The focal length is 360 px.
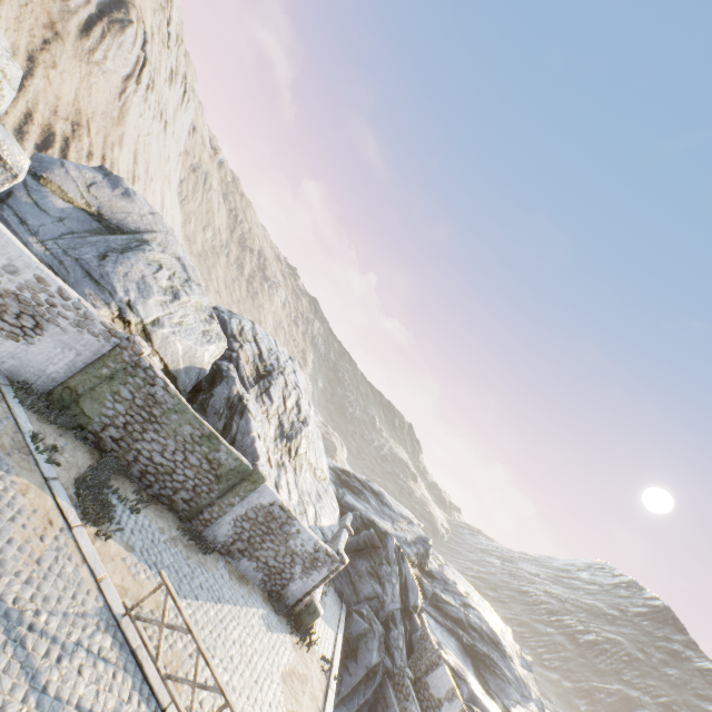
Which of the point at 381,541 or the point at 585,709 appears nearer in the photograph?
the point at 381,541

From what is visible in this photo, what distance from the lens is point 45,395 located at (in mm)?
10773

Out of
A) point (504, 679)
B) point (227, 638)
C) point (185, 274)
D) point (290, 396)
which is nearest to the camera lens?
point (227, 638)

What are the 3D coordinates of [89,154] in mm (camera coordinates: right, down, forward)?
(-19413, -14711, 25938)

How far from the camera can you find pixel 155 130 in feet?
123

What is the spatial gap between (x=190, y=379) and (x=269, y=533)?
283 inches

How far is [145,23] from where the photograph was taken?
109 feet

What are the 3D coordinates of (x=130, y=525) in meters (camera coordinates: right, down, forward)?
(-6.71, 5.05, 10.60)

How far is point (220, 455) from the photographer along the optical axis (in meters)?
13.0

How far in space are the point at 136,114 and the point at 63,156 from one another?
481 inches

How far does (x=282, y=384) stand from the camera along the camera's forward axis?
76.6 ft

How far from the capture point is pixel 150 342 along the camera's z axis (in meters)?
13.1

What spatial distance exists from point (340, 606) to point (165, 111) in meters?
53.8

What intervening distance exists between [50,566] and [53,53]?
31905mm

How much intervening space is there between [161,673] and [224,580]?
5.02m

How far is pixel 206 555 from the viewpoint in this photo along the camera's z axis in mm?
12914

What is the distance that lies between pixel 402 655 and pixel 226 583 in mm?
15065

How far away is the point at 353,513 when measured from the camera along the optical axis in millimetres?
28062

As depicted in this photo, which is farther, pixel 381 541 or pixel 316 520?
pixel 381 541

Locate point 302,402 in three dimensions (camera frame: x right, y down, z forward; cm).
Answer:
(-383, 328, 2528)

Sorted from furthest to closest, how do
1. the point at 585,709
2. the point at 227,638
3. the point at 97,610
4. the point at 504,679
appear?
the point at 585,709 → the point at 504,679 → the point at 227,638 → the point at 97,610

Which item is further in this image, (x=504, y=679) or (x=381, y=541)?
(x=504, y=679)

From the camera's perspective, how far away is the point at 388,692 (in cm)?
1945
